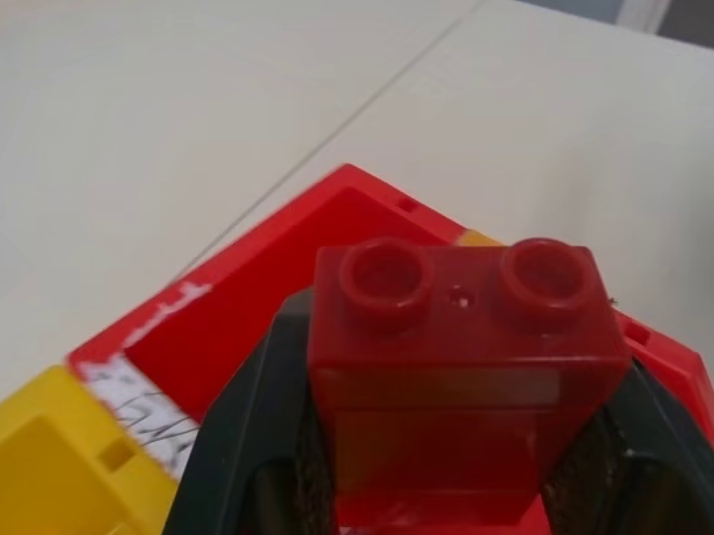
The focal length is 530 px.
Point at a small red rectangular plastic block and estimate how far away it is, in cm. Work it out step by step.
Location: (461, 362)
Edges: (312, 382), (620, 377)
Size in pixels = sqrt((620 - 312)**2 + (382 - 377)**2) = 308 px
Actual size ~ 3.7 cm
Distance = focal length * actual size / size in pixels = 530 * 3.7 / 308 = 6.4 cm
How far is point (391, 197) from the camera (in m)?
0.18
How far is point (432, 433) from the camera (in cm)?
6.8
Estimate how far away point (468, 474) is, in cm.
7.5
